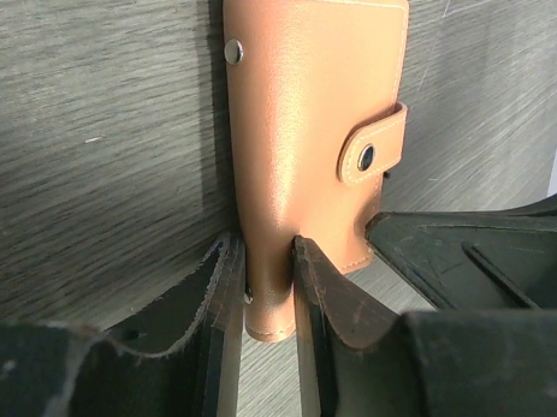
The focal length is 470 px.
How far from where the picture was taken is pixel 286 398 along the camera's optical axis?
20.9 centimetres

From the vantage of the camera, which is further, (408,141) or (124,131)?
(408,141)

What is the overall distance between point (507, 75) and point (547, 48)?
0.235 feet

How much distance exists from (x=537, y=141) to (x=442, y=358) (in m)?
0.396

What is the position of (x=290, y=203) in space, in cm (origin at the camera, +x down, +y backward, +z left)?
(-0.1, -13.7, -0.3)

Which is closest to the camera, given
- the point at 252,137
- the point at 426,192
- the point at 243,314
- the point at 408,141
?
the point at 252,137

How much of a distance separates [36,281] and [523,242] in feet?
0.525

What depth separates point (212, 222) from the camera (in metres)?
0.145

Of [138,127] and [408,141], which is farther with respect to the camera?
[408,141]

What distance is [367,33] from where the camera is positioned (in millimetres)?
140

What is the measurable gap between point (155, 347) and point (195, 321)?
0.038 metres

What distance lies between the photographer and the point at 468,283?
175mm

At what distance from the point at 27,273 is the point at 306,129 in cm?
7.9

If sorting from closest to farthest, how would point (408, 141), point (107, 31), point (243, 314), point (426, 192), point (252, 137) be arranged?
point (107, 31), point (252, 137), point (243, 314), point (408, 141), point (426, 192)

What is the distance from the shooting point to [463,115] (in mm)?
255

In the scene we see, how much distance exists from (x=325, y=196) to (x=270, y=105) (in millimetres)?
40

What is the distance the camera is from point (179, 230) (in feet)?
0.448

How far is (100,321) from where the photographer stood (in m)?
0.127

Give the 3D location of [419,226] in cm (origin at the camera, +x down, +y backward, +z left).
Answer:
(0.7, -17.4, -5.2)

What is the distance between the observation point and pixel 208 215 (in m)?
0.143

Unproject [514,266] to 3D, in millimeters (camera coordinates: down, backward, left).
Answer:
(21, -174, -87)

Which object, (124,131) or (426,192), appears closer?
(124,131)

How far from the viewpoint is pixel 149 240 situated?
0.428 ft
